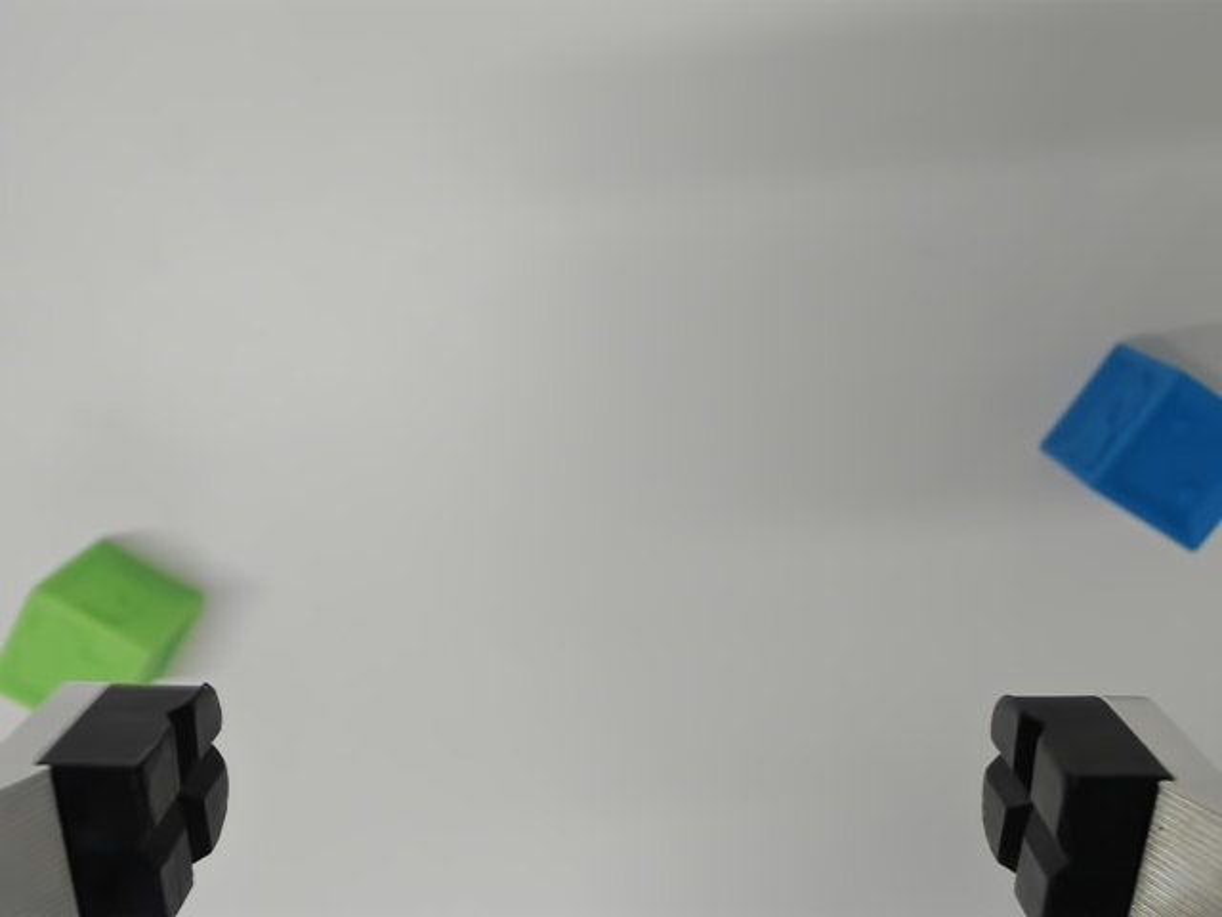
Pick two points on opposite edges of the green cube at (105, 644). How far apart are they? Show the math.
Real size ≈ 6.4 cm
Edges: (27, 600), (160, 675)
Size in the image = √((160 − 27)² + (675 − 600)²) = 153 px
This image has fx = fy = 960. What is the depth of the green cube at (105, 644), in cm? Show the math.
Depth = focal length × real size / size in the image = 960 × 6.4 / 153 = 40.2 cm
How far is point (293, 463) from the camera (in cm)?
43.5
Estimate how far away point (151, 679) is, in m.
0.441
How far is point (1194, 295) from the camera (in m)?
0.402
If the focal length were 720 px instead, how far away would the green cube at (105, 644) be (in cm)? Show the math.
Depth = focal length × real size / size in the image = 720 × 6.4 / 153 = 30.1 cm
